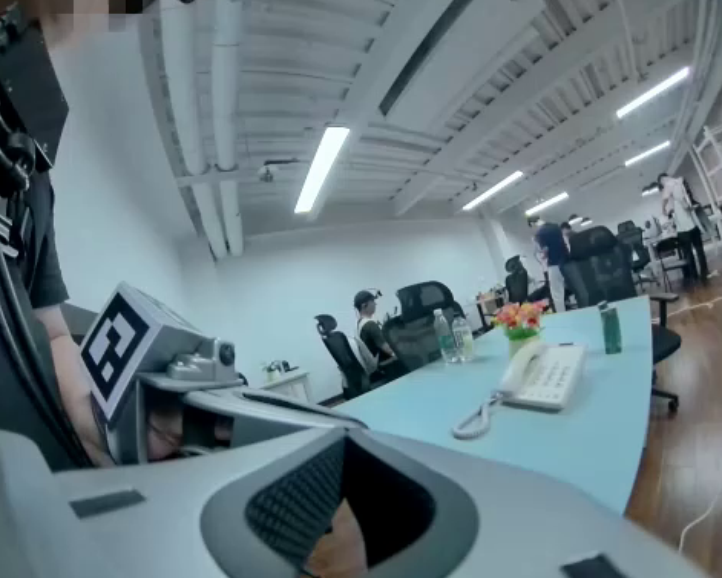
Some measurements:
Prompt: Please compare the surface at [215, 121] and the surface at [328, 198] and say which is nearer to the camera.
Response: The surface at [215, 121]

Prompt: Tell me how far into the scene the surface at [526, 181] sits, measured from the camera. Report lengths in m.
Response: 4.34 meters

Prompt: checking depth order, the surface at [262, 267] or the surface at [399, 233] nearer the camera?
Response: The surface at [262, 267]

